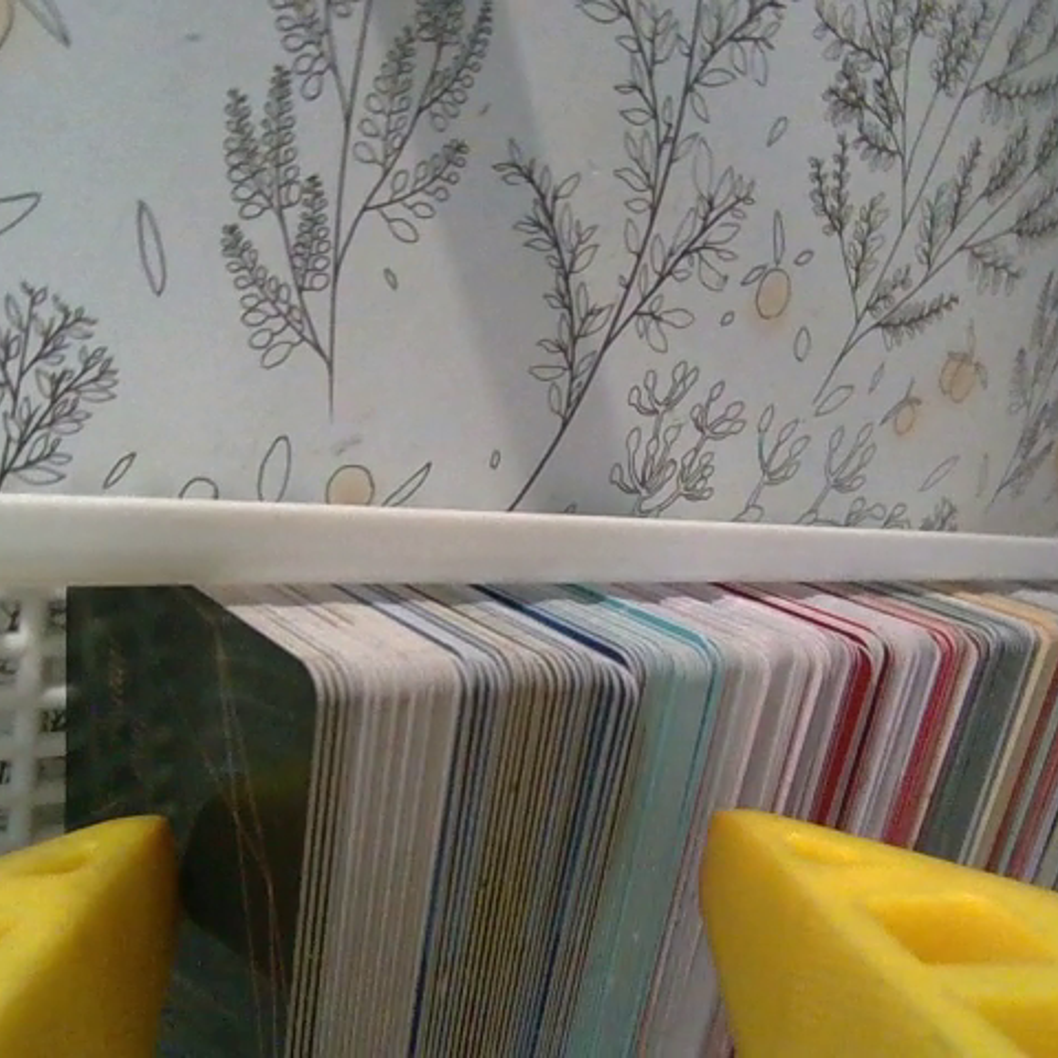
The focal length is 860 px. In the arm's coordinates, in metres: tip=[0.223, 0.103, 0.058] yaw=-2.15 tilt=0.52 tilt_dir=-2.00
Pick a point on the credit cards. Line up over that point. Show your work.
Credit cards: at (602, 770)
Going straight down, the gripper lands at: (442, 856)
Error right in the image ≈ 0.014 m
Error up in the image ≈ 0.012 m
Image right, in the arm's axes = (cos(yaw), sin(yaw)) = (cos(-2.15), sin(-2.15)) = (-0.547, -0.837)
Image up, in the arm's axes = (-sin(yaw), cos(yaw)) = (0.837, -0.547)
Move = error right * image right + error up * image up = 0.014 * (-0.547, -0.837) + 0.012 * (0.837, -0.547) = (0.002, -0.018) m
Goal = tip + move = (0.223, 0.103) + (0.002, -0.018) = (0.225, 0.085) m
Distance to move = sqrt(0.002^2 + (-0.018)^2) = 0.018 m
Lined up already (within 0.02 m)? 0.018 < 0.02, so yes
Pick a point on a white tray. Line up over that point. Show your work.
White tray: at (380, 541)
Going straight down, the gripper lands at: (442, 856)
Error right in the image ≈ -0.001 m
Error up in the image ≈ 0.035 m
Image right, in the arm's axes = (cos(yaw), sin(yaw)) = (cos(-2.15), sin(-2.15)) = (-0.547, -0.837)
Image up, in the arm's axes = (-sin(yaw), cos(yaw)) = (0.837, -0.547)
Move = error right * image right + error up * image up = -0.001 * (-0.547, -0.837) + 0.035 * (0.837, -0.547) = (0.030, -0.018) m
Goal = tip + move = (0.223, 0.103) + (0.030, -0.018) = (0.253, 0.085) m
Distance to move = sqrt(0.030^2 + (-0.018)^2) = 0.035 m
Lined up already (within 0.02 m)? 0.035 >= 0.02, so no
